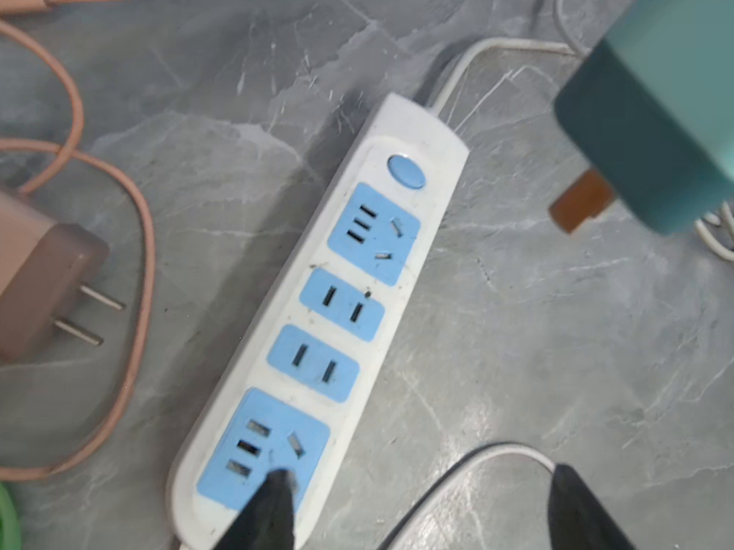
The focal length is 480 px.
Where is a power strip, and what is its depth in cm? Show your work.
Position in the image: (284, 411)
Edges: (254, 319), (376, 376)
Apparent size = √((376 − 254)² + (376 − 319)²) = 135 px
Real size ≈ 5.1 cm
Depth = focal length × real size / apparent size = 480 × 5.1 / 135 = 18.1 cm
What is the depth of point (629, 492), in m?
0.26
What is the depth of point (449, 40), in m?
0.31
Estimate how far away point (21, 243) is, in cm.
15.2
